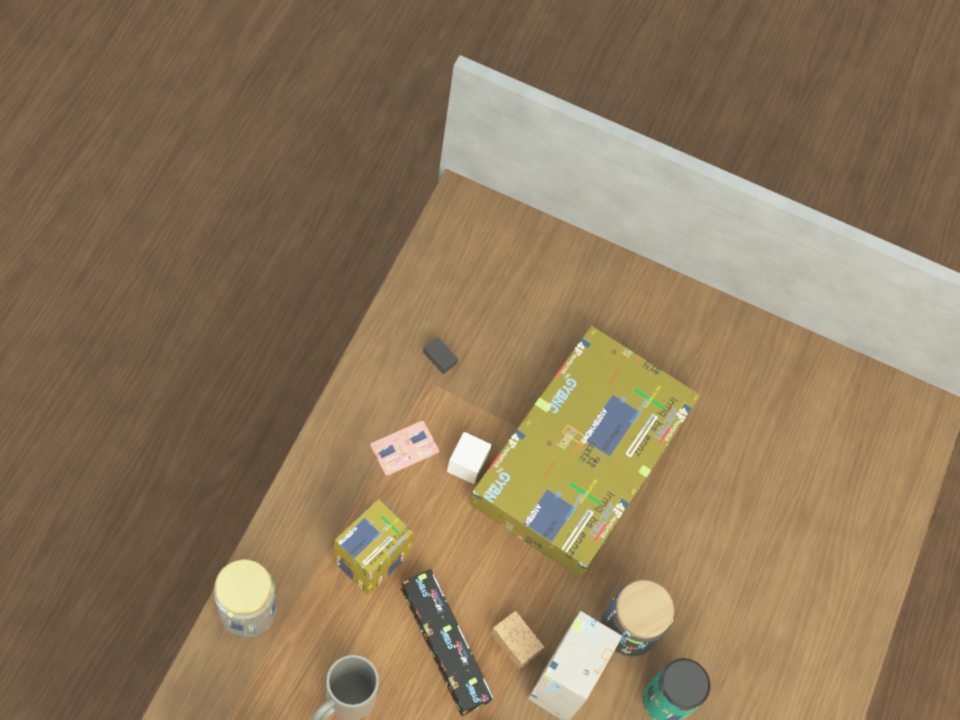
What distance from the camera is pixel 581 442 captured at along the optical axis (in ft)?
6.696

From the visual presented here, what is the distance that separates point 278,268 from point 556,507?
113.8 cm

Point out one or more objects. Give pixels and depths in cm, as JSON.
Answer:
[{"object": "block", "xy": [440, 355], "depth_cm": 212.4}, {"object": "box", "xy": [446, 642], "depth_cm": 192.9}]

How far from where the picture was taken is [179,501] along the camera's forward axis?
2711 millimetres

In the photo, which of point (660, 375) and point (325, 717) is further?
point (660, 375)

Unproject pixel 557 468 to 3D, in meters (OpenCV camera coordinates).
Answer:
(0.109, 0.152, 2.021)

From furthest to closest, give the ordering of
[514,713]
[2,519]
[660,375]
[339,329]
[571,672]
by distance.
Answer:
[339,329] > [2,519] > [660,375] > [514,713] > [571,672]

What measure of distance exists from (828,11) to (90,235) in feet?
5.738

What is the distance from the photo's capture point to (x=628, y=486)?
202.1 cm

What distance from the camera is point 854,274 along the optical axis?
2049 millimetres

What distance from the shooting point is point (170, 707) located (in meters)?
1.896

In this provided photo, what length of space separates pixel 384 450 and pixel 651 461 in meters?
0.382

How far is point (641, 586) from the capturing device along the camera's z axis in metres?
1.912

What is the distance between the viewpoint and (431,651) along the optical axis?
6.398 ft

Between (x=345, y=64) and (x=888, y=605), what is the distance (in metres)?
1.725

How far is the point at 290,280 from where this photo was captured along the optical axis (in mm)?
2924

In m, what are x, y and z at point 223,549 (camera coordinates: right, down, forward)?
(-0.478, 0.353, 2.682)

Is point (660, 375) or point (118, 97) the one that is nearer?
point (660, 375)
